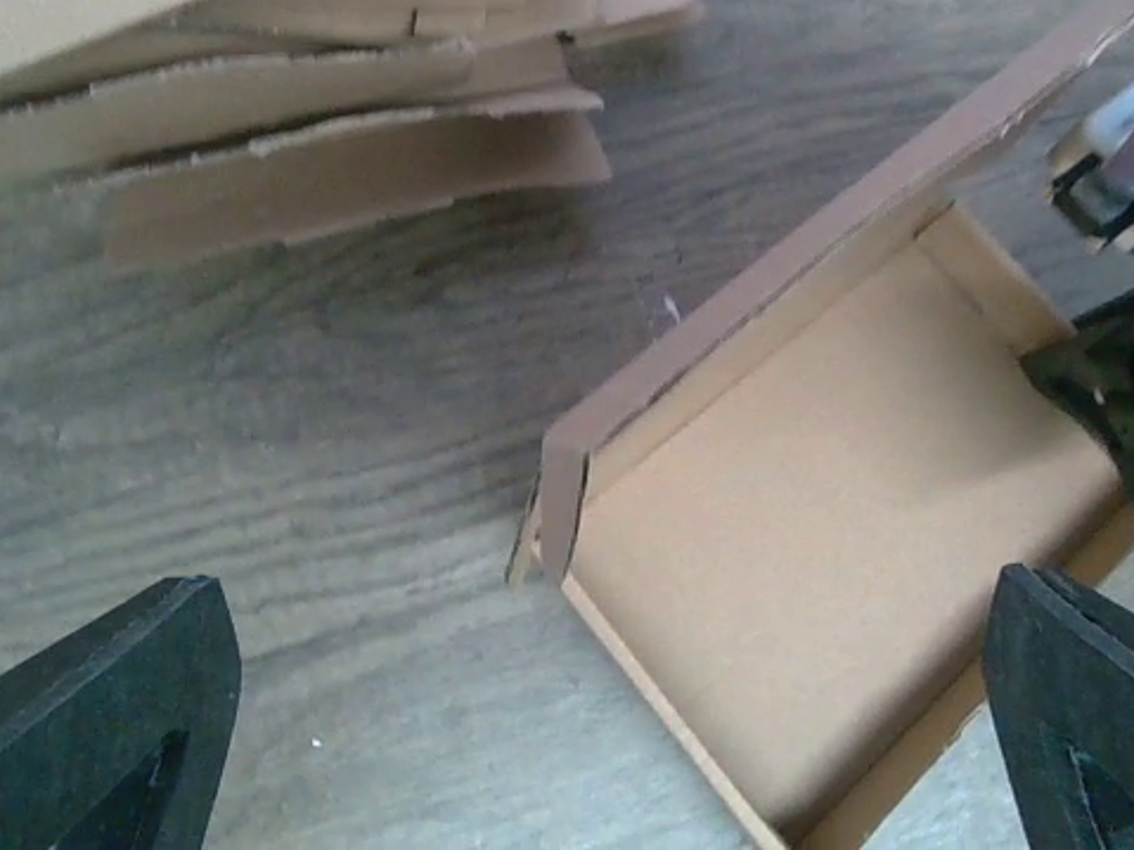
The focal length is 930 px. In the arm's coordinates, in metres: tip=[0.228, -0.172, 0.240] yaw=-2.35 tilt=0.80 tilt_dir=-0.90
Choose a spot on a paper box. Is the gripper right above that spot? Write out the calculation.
Paper box: at (782, 512)
Where the gripper would land: (522, 636)
Error right in the picture ≈ 0.092 m
Error up in the picture ≈ 0.042 m
Picture right, in the arm's axes = (cos(yaw), sin(yaw)) = (cos(-2.35), sin(-2.35)) = (-0.703, -0.711)
Picture up, in the arm's axes = (-sin(yaw), cos(yaw)) = (0.711, -0.703)
Move = error right × picture right + error up × picture up = 0.092 × (-0.703, -0.711) + 0.042 × (0.711, -0.703) = (-0.035, -0.095) m
New position = tip + move = (0.228, -0.172) + (-0.035, -0.095) = (0.193, -0.267) m
Distance to move = √((-0.035)² + (-0.095)²) = 0.101 m
Lined up (within 0.02 m)? 0.101 ≥ 0.02, so no
